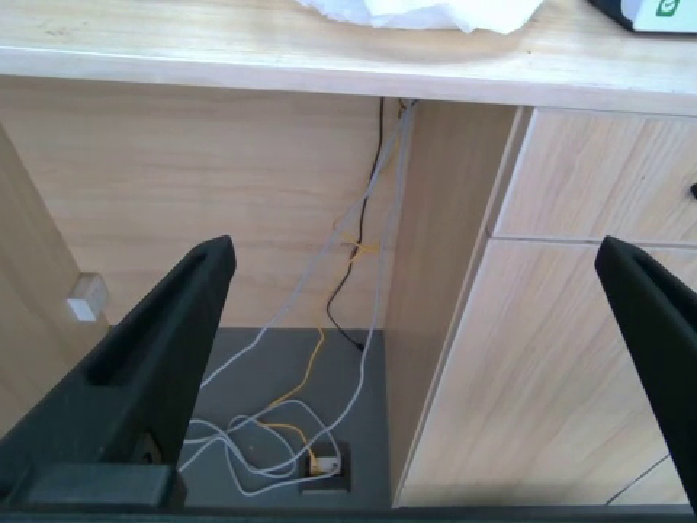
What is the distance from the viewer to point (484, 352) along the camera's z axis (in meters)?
0.570

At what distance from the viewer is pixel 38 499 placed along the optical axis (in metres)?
0.066

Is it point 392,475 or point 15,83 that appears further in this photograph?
point 392,475

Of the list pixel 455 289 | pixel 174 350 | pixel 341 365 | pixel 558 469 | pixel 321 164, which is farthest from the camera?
pixel 341 365

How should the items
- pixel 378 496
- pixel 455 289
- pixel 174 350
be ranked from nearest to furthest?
pixel 174 350
pixel 455 289
pixel 378 496

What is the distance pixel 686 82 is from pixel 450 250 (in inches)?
10.97

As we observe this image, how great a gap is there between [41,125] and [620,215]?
0.971 metres

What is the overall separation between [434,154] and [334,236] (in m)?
0.471

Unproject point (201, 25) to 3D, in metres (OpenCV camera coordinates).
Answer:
(-0.110, -0.178, 0.383)

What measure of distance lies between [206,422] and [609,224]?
3.407 feet

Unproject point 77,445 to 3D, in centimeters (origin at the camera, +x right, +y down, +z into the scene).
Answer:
(-3.9, 2.6, 7.3)

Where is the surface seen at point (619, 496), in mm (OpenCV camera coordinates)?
(544, 471, 943)

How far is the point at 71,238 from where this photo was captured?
1.140 meters

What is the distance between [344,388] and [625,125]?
100.4 cm

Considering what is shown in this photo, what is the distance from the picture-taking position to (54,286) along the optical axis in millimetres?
1099

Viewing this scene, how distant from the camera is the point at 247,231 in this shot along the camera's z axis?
110.8 cm

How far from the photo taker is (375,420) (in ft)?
3.884

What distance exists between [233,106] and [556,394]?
71.0 cm

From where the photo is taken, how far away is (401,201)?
1.013 m

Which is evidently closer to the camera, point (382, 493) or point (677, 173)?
point (677, 173)

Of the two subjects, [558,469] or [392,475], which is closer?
[558,469]

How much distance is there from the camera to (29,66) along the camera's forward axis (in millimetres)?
330

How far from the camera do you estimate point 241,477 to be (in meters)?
1.108
